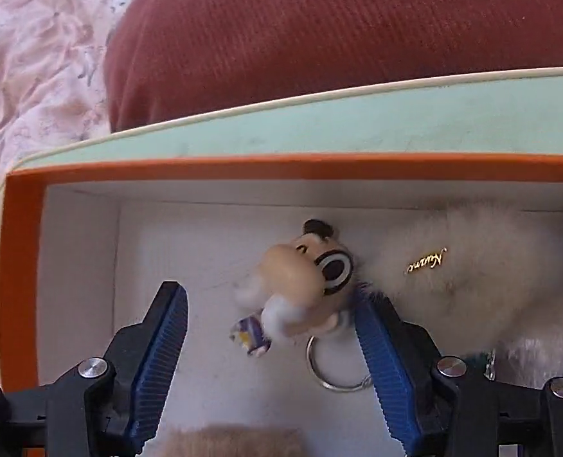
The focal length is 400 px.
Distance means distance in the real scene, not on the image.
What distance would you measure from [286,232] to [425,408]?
0.311 feet

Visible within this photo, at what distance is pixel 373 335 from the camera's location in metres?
0.10

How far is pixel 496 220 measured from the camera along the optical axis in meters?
0.10

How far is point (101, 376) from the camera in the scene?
76mm

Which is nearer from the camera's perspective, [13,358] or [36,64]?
[13,358]

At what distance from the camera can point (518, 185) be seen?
89 millimetres

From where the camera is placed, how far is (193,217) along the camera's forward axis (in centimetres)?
16.8

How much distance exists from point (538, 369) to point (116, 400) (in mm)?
111

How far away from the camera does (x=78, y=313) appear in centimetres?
16.3

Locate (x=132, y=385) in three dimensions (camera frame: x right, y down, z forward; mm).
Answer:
(-32, 35, 77)

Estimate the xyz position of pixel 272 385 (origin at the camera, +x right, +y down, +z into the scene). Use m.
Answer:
(-0.004, 0.063, 0.149)

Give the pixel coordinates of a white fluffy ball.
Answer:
[457,265]

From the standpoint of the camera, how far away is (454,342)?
112 mm

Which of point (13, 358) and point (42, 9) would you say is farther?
point (42, 9)

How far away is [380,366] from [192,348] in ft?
0.33

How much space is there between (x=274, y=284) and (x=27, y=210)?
0.356ft

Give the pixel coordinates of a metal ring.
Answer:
(333, 368)

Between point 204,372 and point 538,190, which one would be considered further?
point 204,372

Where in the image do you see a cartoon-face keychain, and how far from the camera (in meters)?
(308, 286), 0.114 meters

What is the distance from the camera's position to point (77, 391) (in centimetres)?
7.1
